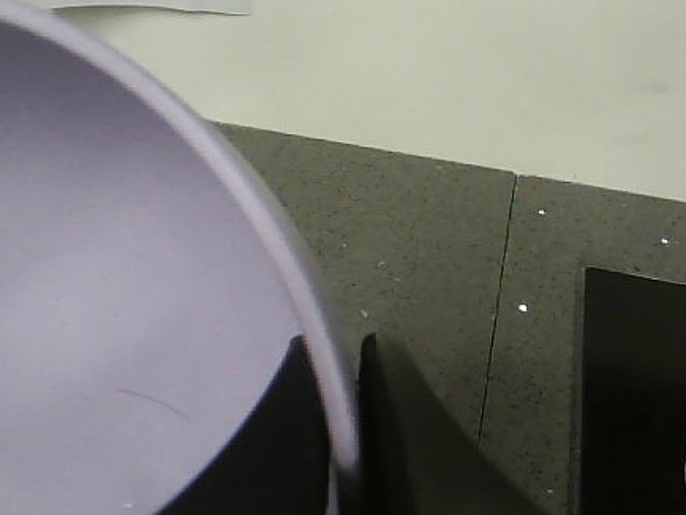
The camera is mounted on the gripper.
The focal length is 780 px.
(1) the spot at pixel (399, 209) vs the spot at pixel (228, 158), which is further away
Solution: spot at pixel (399, 209)
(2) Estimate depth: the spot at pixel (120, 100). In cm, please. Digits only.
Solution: 12.8
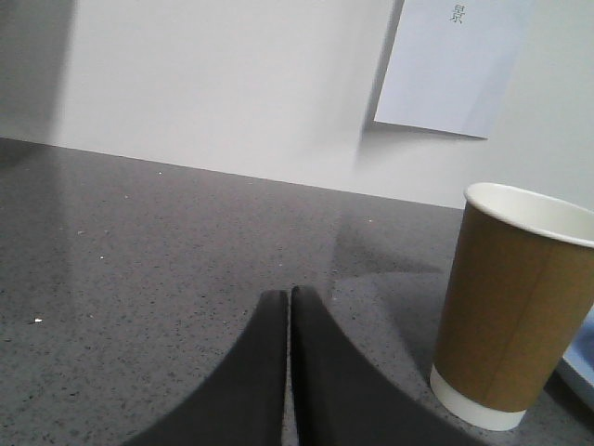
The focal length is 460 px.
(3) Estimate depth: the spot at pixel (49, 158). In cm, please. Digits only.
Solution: 59.6
